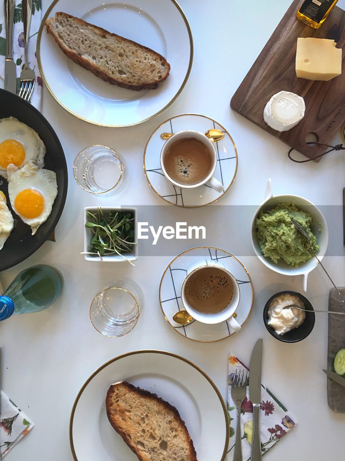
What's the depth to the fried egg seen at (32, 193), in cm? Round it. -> 76 centimeters
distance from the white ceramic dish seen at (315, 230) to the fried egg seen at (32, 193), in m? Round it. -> 0.45 meters
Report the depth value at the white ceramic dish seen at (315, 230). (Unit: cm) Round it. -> 74 centimeters
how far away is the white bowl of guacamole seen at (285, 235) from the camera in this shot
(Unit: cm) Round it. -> 71 centimeters
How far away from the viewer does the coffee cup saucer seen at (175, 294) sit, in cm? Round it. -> 78 centimeters
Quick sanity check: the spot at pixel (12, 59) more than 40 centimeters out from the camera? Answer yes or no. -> yes
